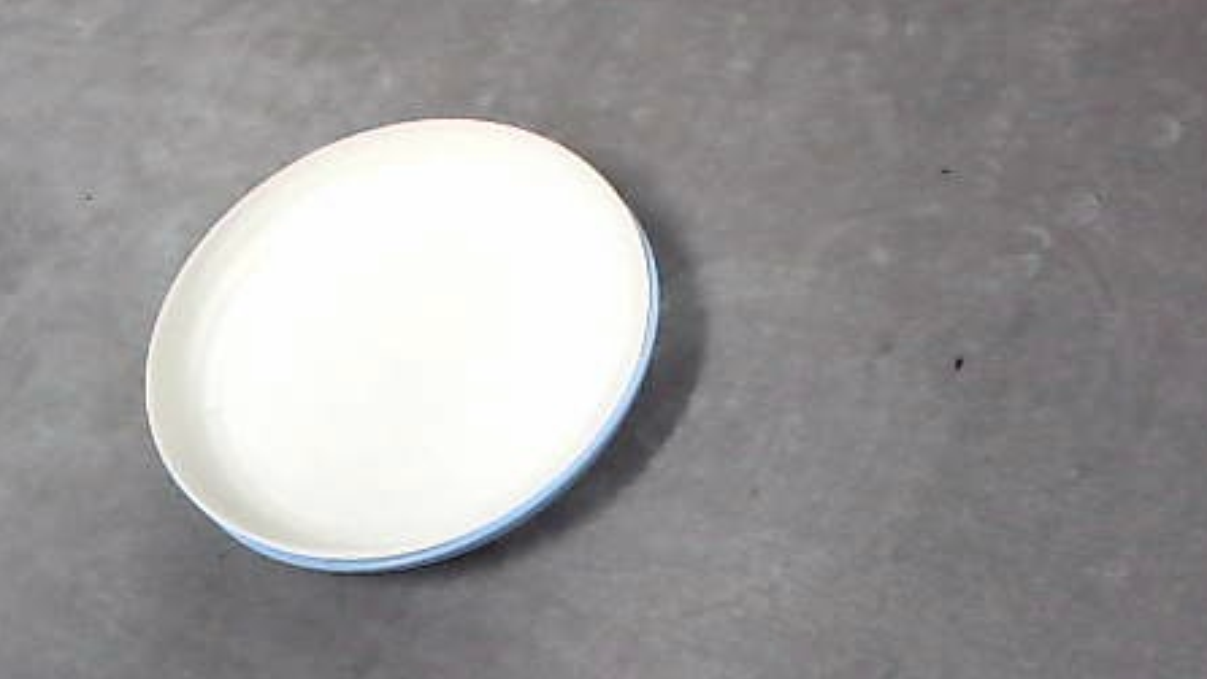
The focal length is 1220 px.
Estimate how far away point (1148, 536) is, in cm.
36.2
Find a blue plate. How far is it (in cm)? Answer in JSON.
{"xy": [618, 401], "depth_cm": 41.7}
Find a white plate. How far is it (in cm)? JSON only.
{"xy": [399, 328], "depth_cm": 49.8}
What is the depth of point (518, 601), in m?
0.42
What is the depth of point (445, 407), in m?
0.47
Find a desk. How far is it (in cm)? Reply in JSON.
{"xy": [964, 204], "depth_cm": 44.6}
